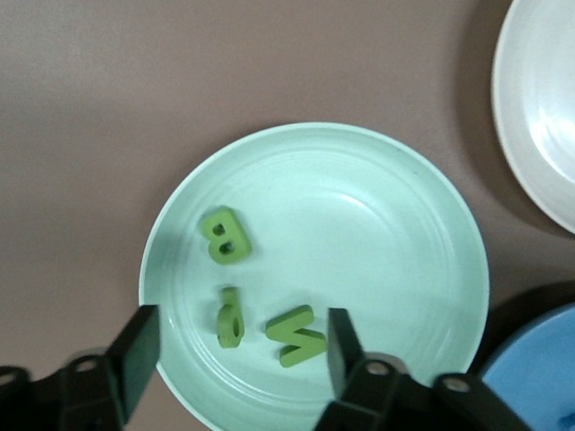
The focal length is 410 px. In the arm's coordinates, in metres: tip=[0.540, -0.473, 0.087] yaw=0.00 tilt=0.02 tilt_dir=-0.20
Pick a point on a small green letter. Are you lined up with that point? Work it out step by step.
Small green letter: at (221, 229)
Going straight down, the gripper lands at: (249, 270)
Error right in the image: about -0.016 m
Error up in the image: about 0.027 m
Image right, in the arm's axes = (cos(yaw), sin(yaw)) = (cos(0.00), sin(0.00)) = (1.000, 0.000)
Image up, in the arm's axes = (-sin(yaw), cos(yaw)) = (0.000, 1.000)
Move = error right * image right + error up * image up = -0.016 * (1.000, 0.000) + 0.027 * (0.000, 1.000) = (-0.016, 0.027) m
Target = tip + move = (0.540, -0.473) + (-0.016, 0.027) = (0.524, -0.446) m
Distance to move = sqrt((-0.016)^2 + 0.027^2) = 0.031 m
Lined up (within 0.02 m)? 0.031 >= 0.02, so no
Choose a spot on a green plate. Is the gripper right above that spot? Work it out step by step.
Green plate: at (356, 225)
Going straight down, the gripper lands at: (249, 270)
Error right in the image: about 0.065 m
Error up in the image: about 0.027 m
Image right, in the arm's axes = (cos(yaw), sin(yaw)) = (cos(0.00), sin(0.00)) = (1.000, 0.000)
Image up, in the arm's axes = (-sin(yaw), cos(yaw)) = (0.000, 1.000)
Move = error right * image right + error up * image up = 0.065 * (1.000, 0.000) + 0.027 * (0.000, 1.000) = (0.065, 0.027) m
Target = tip + move = (0.540, -0.473) + (0.065, 0.027) = (0.605, -0.446) m
Distance to move = sqrt(0.065^2 + 0.027^2) = 0.070 m
Lined up (within 0.02 m)? 0.070 >= 0.02, so no
